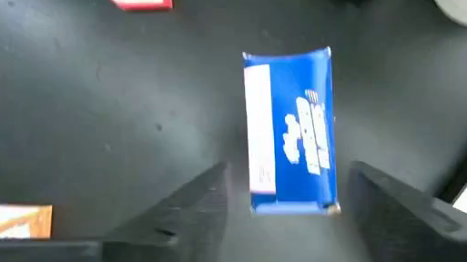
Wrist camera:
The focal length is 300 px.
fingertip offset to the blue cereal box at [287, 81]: left: 0.1 inches; up: 1.2 inches; forward: 1.2 inches
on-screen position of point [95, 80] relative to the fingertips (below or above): above
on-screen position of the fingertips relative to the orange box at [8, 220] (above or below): above
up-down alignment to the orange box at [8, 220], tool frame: down: 3.2 inches
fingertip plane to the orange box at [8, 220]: 3.0 inches
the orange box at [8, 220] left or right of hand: left
